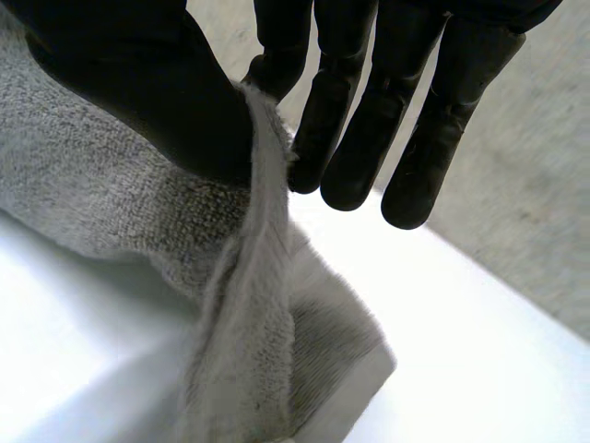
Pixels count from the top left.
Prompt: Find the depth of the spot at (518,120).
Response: Approximately 21.5 in.

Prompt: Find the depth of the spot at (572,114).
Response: Approximately 20.3 in.

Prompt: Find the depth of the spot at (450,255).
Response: Approximately 23.2 in.

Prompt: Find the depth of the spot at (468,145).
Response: Approximately 23.0 in.

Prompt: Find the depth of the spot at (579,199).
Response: Approximately 20.9 in.

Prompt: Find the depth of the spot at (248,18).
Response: Approximately 28.3 in.

